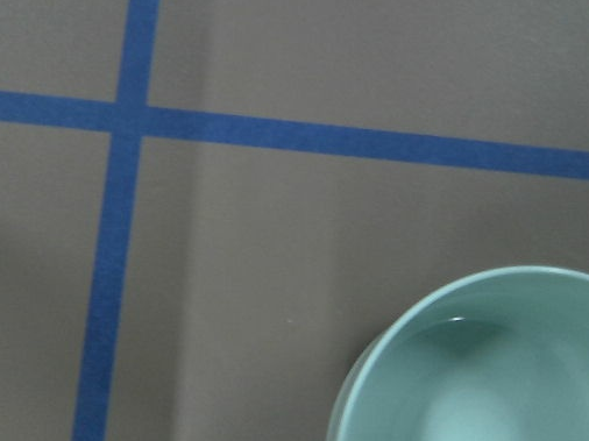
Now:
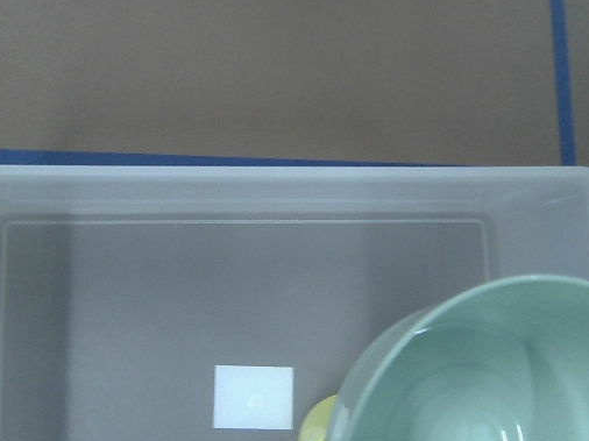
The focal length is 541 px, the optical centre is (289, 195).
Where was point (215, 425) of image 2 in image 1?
out of view
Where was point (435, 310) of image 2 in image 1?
moved
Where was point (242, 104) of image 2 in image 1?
out of view
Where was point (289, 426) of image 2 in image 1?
out of view
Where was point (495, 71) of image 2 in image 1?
out of view
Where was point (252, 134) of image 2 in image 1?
out of view
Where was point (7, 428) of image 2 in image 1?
out of view
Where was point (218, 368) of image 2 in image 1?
out of view
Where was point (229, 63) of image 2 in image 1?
out of view
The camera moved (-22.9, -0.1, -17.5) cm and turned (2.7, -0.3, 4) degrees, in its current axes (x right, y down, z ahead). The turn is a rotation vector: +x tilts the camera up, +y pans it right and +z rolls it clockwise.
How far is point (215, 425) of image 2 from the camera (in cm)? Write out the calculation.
In image 1: out of view, so can't triangulate
Estimated depth ~ 31.6 cm
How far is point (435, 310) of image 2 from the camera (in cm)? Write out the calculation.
In image 1: it moved, so can't triangulate
Estimated depth ~ 17.2 cm
